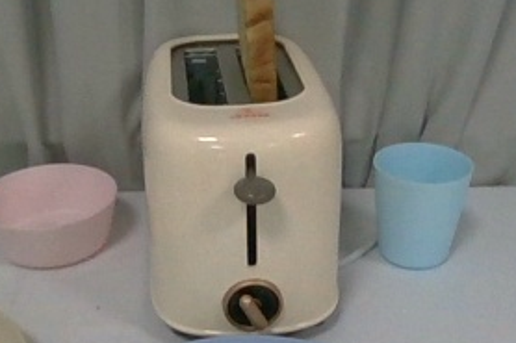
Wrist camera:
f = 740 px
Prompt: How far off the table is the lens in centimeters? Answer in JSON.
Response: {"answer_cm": 33.5}

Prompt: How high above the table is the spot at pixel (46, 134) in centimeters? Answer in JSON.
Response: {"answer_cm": 7.0}

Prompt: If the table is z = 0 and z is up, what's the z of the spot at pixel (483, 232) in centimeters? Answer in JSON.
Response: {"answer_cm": 0.0}

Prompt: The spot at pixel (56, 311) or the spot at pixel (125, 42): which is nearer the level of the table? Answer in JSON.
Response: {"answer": "spot at pixel (56, 311)"}

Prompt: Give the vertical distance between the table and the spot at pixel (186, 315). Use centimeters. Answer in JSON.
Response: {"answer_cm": 3.0}

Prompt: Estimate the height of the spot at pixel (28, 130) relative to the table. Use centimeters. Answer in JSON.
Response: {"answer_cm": 7.7}

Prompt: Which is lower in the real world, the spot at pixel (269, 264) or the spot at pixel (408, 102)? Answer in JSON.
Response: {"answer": "spot at pixel (269, 264)"}

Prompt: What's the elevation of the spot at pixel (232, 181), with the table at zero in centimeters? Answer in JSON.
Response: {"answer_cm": 13.2}

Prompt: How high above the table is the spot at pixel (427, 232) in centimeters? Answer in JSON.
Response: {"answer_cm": 3.6}

